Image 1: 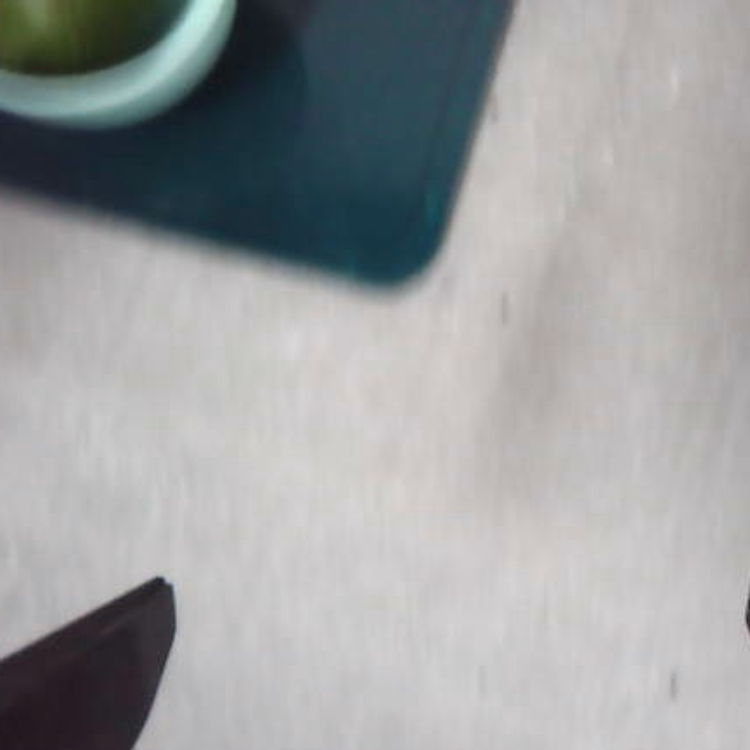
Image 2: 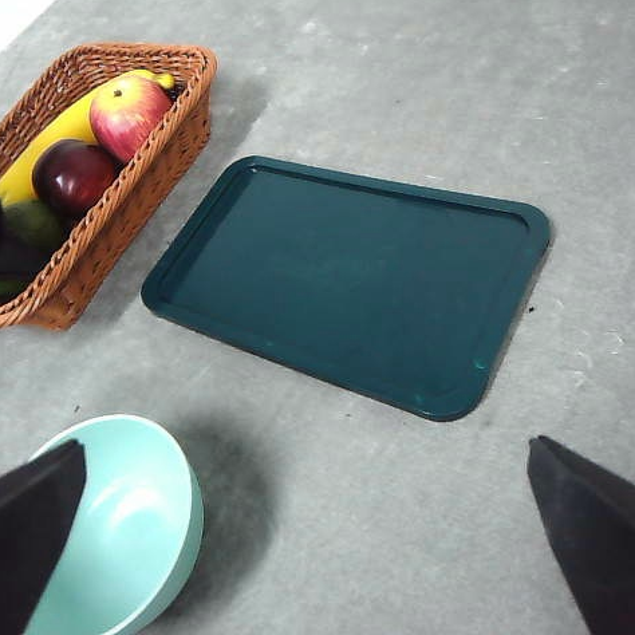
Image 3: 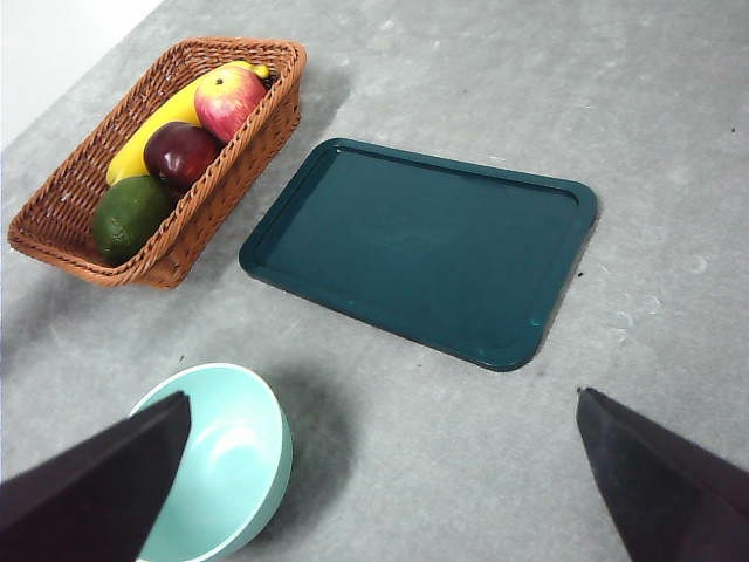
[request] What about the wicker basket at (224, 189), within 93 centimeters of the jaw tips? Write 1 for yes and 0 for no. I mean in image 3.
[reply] 1
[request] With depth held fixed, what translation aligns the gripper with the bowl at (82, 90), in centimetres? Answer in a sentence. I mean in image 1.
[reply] Move 12.9 centimeters to the left and 7.8 centimeters up to align with the bowl at (82, 90).
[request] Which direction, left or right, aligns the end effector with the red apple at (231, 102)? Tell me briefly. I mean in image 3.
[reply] Going by the photo, left.
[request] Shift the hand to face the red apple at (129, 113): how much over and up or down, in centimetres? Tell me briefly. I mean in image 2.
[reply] 14.1 centimeters to the left and 4.5 centimeters up.
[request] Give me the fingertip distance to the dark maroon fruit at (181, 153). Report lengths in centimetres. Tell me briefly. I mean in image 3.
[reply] 41.6 centimeters in a straight line.
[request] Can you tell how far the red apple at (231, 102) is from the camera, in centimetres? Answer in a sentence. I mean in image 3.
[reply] The red apple at (231, 102) sits about 47.9 centimeters away.
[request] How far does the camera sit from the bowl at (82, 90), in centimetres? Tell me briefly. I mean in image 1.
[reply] About 26.6 centimeters.
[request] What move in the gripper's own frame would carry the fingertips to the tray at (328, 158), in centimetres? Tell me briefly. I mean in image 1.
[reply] 5.4 centimeters to the left, 5.4 centimeters up and 22.8 centimeters forward.
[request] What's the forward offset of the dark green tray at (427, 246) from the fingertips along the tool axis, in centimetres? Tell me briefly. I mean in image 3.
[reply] About 29.0 centimeters.
